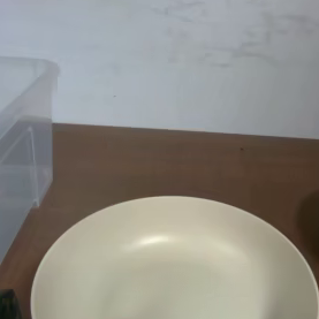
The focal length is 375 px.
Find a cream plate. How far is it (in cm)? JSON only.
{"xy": [176, 289], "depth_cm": 32.2}
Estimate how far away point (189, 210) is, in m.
0.353
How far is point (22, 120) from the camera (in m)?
0.311
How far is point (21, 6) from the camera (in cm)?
52.4
